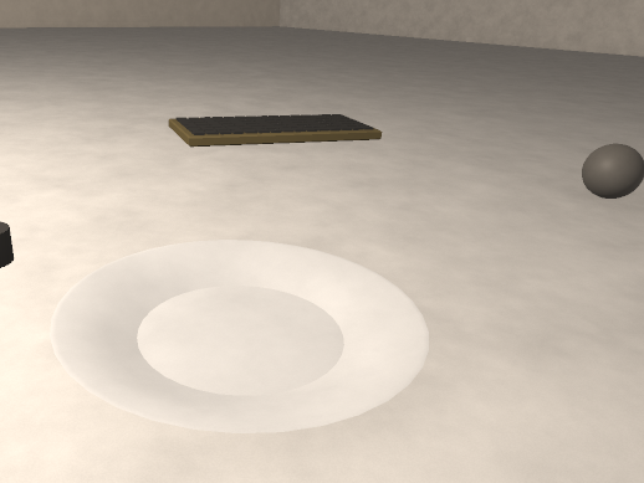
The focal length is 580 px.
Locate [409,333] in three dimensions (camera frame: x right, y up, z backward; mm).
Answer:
(50, -53, -341)

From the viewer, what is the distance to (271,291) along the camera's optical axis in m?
0.401

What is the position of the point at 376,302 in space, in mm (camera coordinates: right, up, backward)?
(34, -39, -379)

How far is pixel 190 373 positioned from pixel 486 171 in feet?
1.867

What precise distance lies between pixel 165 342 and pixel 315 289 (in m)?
0.115

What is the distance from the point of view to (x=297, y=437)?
10.75 inches

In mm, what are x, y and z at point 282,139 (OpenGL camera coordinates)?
(-58, 146, -838)

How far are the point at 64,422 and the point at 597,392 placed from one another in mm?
282

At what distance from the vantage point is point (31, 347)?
0.317m

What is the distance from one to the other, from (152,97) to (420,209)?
2.387ft

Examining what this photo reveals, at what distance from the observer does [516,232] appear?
56.8 centimetres

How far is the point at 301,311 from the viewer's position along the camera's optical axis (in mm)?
379

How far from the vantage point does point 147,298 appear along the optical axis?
368mm

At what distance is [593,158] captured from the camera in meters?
0.682

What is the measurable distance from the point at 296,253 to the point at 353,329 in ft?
0.307

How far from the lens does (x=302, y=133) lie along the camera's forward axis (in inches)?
33.45

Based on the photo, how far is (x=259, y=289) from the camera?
401mm
